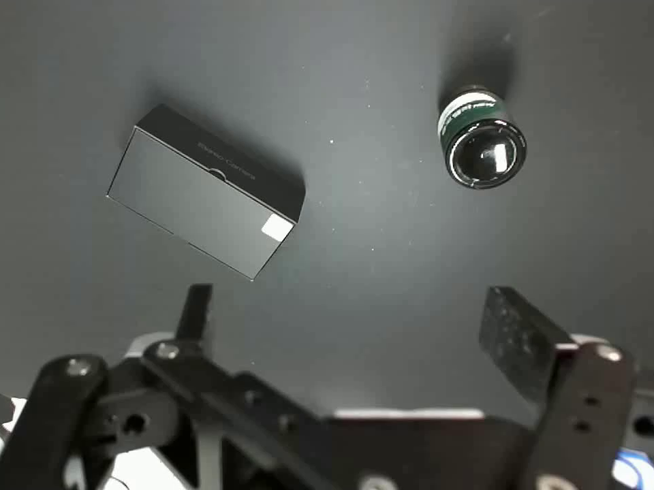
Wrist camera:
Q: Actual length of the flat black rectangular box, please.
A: 19.9 centimetres.
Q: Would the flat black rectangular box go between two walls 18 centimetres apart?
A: Yes.
